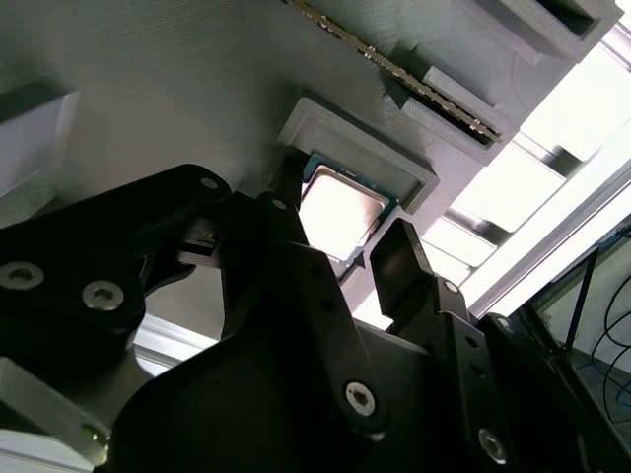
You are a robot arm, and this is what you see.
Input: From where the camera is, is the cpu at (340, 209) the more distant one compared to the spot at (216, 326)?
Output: no
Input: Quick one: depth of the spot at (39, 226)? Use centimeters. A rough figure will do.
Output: about 8 centimeters
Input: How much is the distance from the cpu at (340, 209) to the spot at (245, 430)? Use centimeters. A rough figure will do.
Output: about 9 centimeters
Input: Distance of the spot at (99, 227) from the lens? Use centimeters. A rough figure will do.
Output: about 8 centimeters
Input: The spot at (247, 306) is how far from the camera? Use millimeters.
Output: about 97 millimeters
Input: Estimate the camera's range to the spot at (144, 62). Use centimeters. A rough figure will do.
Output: about 13 centimeters
